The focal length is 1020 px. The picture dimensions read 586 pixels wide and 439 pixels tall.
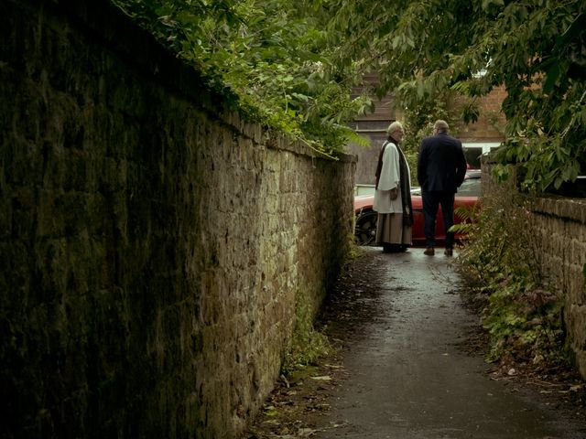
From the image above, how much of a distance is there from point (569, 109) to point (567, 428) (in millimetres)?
3034

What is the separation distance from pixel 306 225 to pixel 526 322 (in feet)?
7.62

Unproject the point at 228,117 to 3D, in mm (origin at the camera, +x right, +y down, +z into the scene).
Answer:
(-341, -540, 5383)

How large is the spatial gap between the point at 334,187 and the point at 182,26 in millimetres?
9080

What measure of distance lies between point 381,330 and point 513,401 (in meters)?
3.11

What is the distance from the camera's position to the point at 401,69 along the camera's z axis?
520 inches

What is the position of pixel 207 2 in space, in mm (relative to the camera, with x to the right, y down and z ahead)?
(-411, -1044, 4887)

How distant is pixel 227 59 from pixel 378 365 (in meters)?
3.60

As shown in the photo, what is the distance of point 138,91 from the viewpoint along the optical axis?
3689 millimetres

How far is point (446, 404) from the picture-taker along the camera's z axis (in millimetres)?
7008

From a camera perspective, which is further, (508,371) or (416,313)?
(416,313)

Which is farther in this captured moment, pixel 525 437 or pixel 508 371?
pixel 508 371

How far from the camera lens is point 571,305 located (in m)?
7.75

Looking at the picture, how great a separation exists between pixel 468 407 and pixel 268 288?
159 centimetres

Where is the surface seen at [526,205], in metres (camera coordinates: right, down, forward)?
(2.27, -0.14, 9.92)

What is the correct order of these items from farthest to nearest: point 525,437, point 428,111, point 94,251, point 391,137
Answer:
point 428,111
point 391,137
point 525,437
point 94,251

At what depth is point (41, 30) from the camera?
105 inches

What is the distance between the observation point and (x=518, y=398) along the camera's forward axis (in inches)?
281

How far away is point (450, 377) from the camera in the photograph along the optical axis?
7918mm

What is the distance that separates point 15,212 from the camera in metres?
2.51

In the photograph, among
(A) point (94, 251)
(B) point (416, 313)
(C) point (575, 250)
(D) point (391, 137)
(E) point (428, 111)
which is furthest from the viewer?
(E) point (428, 111)

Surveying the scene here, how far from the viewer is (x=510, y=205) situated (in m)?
10.6
